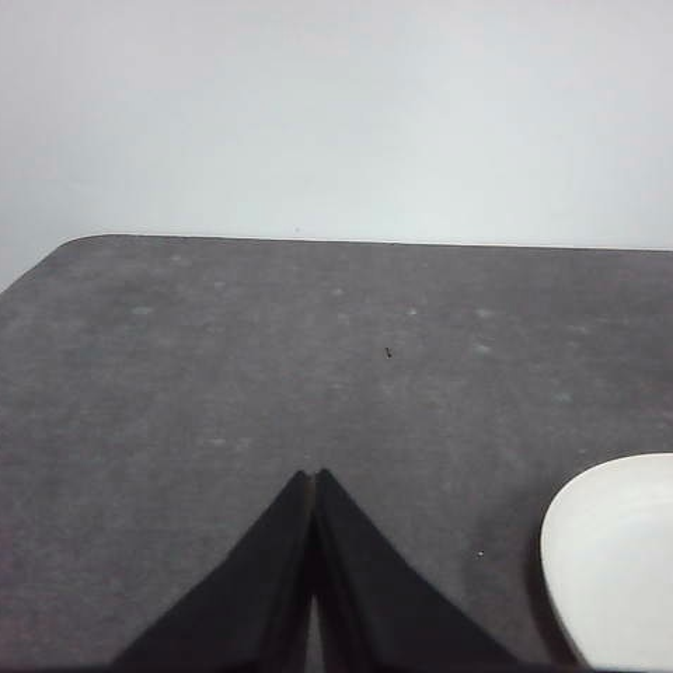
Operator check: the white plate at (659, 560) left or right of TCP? Right
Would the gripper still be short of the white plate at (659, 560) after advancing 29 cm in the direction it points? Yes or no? No
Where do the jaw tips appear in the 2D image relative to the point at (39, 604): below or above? Above
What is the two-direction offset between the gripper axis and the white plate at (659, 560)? Right: 16.3 cm and down: 13.5 cm
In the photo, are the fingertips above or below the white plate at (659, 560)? Above
